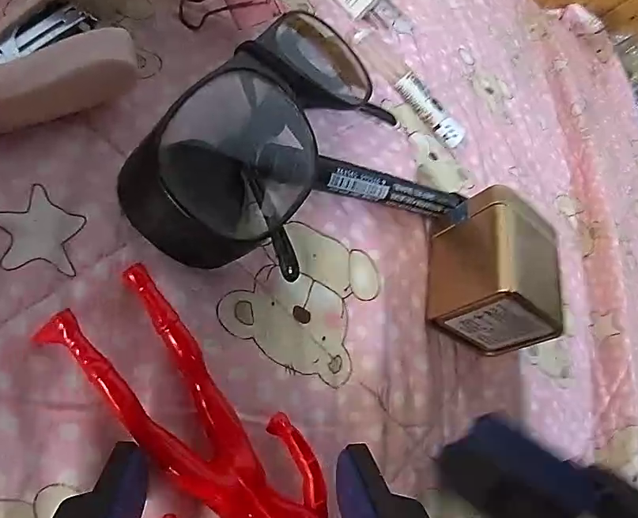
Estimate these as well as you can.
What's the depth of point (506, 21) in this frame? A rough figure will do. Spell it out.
Four hundred fifty millimetres.
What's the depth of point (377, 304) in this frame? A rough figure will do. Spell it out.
One hundred eighty-seven millimetres.
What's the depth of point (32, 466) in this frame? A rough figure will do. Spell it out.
Ninety-eight millimetres.
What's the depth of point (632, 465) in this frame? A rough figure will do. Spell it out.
Two hundred forty-five millimetres.
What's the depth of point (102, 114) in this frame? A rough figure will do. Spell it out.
One hundred forty-eight millimetres.
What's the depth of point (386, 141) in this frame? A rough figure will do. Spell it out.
Two hundred thirty millimetres.
